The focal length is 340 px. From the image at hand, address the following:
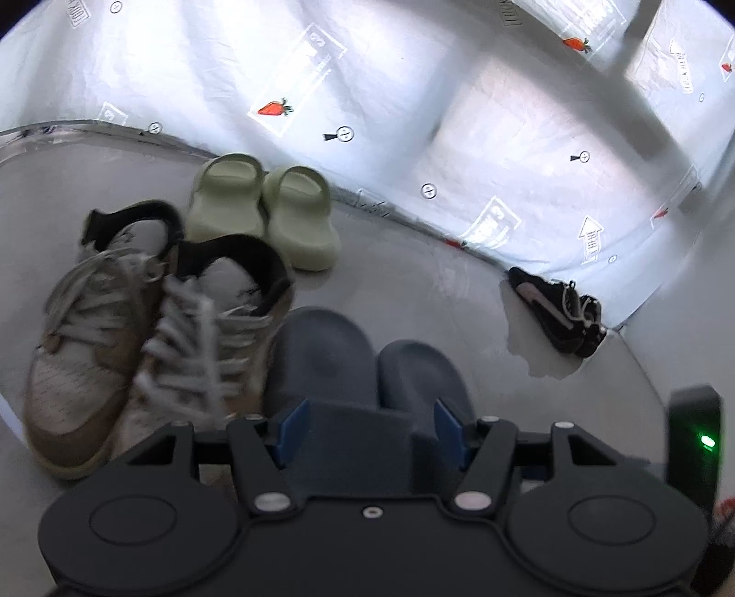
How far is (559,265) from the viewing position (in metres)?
0.72

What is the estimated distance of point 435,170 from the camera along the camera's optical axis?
59.5 cm

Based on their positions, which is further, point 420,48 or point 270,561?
point 420,48

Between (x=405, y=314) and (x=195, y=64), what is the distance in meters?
0.57

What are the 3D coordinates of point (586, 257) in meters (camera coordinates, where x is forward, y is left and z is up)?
(0.704, -0.508, 0.142)

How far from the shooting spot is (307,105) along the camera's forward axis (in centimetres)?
49.4

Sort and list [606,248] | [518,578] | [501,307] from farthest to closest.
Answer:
1. [606,248]
2. [501,307]
3. [518,578]

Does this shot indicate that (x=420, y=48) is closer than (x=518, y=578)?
No

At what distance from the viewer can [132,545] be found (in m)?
0.04

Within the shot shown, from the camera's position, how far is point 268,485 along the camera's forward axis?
2.55 inches

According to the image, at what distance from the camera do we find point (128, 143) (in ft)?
1.58

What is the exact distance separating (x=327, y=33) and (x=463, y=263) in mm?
507

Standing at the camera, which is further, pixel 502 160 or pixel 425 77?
pixel 502 160

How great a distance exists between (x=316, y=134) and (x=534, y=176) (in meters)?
0.44

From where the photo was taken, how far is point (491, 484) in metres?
0.06

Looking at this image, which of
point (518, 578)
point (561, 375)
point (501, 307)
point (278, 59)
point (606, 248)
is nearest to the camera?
point (518, 578)

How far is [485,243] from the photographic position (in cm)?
67.4

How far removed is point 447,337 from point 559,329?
27.8cm

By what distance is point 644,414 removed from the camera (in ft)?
1.97

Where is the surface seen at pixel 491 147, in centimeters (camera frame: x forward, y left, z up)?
(57.2, -22.2, 32.3)

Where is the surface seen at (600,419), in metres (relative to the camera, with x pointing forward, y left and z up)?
(0.486, -0.393, -0.180)

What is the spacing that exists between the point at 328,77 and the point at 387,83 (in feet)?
0.33

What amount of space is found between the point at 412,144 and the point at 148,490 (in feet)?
2.05
